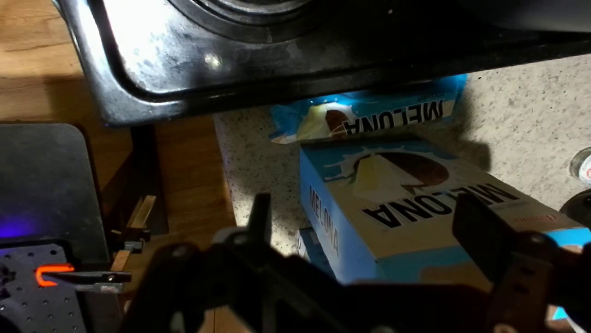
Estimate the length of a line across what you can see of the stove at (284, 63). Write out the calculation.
Real size ≈ 38.3 cm
Endpoints: (81, 63), (522, 63)
Size in the image = 522 - 81 = 441 px
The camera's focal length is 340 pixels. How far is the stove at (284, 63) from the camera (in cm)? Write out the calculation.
Depth = focal length * real size / size in the image = 340 * 38.3 / 441 = 29.5 cm
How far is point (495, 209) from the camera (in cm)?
22.3
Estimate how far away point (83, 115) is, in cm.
113.2
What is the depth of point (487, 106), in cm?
39.8
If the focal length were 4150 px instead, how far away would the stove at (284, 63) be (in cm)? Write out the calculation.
Depth = focal length * real size / size in the image = 4150 * 38.3 / 441 = 360.4 cm
